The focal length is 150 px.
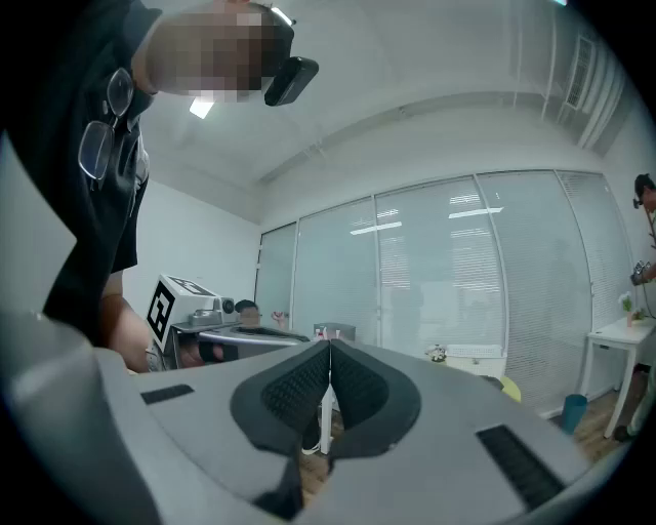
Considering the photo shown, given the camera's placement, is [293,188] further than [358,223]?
Yes

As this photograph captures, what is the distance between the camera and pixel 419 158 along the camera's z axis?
4.453ft

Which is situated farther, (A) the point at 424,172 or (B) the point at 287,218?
(B) the point at 287,218

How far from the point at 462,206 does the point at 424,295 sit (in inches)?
34.86

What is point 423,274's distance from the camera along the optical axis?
1.203m

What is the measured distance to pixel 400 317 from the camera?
1235mm

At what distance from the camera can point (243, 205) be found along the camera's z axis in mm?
2435

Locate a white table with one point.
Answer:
(619, 334)

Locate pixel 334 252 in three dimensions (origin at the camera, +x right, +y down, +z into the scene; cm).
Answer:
(6.1, -10.8, 170.5)

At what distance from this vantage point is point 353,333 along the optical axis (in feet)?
4.262

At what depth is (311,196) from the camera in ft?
6.859

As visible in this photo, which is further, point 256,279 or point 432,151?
point 256,279

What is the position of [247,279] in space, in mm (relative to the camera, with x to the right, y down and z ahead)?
(-1326, 275, 2339)

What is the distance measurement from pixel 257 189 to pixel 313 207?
58.34 inches

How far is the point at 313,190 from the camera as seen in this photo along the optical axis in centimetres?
209.7

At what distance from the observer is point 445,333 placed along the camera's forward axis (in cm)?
101.7

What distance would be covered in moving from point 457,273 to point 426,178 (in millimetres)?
946

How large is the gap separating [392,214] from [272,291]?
1858 mm
